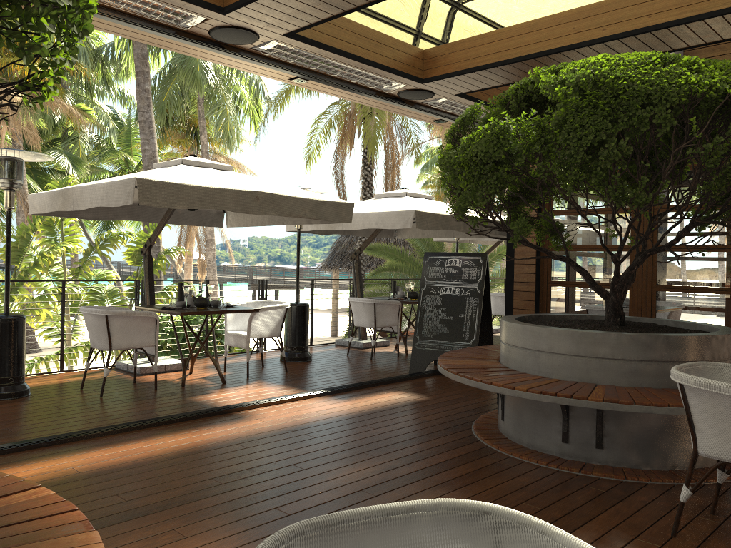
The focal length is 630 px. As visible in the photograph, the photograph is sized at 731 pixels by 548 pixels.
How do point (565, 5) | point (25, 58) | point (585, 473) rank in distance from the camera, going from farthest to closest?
point (565, 5) > point (585, 473) > point (25, 58)

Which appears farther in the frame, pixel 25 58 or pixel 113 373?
pixel 113 373

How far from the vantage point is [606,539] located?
2.92 meters

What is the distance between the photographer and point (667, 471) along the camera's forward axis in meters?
3.88

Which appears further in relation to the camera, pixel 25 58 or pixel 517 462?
pixel 517 462

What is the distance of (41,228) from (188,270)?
1681 cm

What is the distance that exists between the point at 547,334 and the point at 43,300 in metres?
8.80

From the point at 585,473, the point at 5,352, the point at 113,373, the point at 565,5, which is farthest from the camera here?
the point at 113,373

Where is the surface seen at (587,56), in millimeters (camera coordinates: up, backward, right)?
(1676, -5151, 1810)

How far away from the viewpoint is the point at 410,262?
15.8m

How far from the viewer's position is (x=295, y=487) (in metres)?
3.50

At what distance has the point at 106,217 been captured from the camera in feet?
23.5

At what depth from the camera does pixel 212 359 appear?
6.45 m

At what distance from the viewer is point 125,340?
5749mm

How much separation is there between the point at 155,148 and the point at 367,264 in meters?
12.1

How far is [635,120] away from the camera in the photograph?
3.36 metres

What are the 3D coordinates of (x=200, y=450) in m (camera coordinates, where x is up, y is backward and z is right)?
(-1.23, -4.13, -1.07)

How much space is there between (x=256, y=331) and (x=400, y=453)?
9.87 feet

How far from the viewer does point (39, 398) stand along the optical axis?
5522mm

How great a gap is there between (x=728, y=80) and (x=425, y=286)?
4321 mm

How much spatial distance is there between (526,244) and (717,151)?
5.30ft

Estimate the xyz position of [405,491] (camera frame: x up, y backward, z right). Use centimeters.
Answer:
(-126, -347, 22)

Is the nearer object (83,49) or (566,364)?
(566,364)
